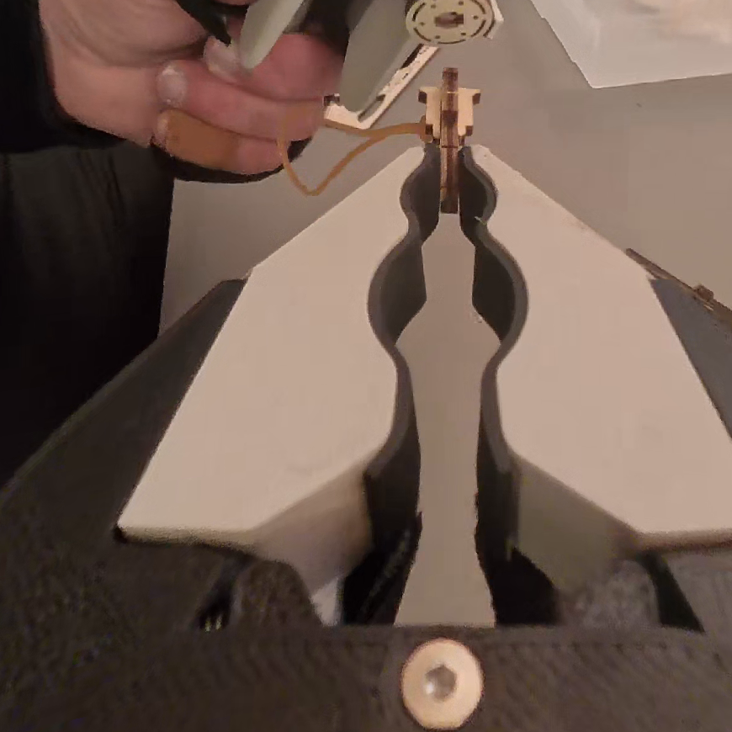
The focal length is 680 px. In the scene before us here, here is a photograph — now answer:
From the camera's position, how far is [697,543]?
0.214ft

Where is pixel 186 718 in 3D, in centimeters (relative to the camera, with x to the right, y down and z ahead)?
(-1.2, 2.3, 5.6)

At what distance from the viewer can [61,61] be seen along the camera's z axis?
0.822 feet

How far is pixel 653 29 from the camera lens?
0.36 metres

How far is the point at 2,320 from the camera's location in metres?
0.33

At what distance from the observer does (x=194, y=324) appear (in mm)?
91

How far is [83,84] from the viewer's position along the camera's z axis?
25.1 cm

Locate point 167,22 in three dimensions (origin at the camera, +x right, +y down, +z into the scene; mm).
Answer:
(-68, -119, 220)

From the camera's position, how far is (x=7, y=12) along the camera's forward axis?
247mm

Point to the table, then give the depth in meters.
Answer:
(604, 178), 0.353 meters

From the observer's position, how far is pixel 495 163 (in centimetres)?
11.4
